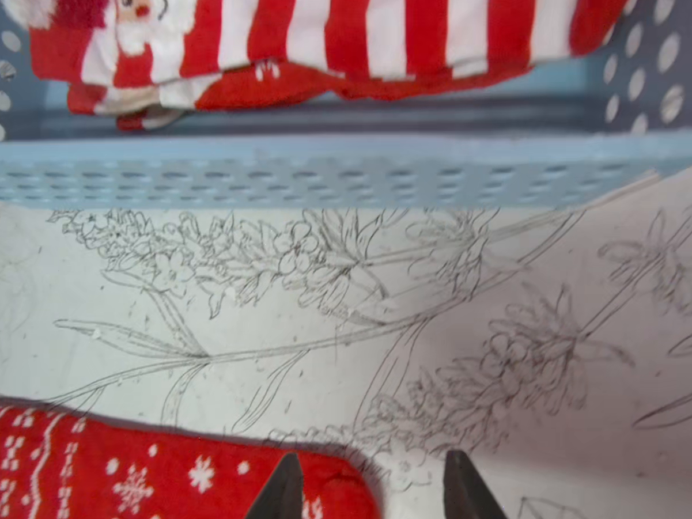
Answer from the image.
<question>Would rotating the camera to the right push the blue basket at x=594, y=97 further from the centre of view?</question>
<answer>no</answer>
<question>To centre the snowflake sock at x=14, y=507 by trimming the frame, which side should I trim, left or right?</question>
<answer>right</answer>
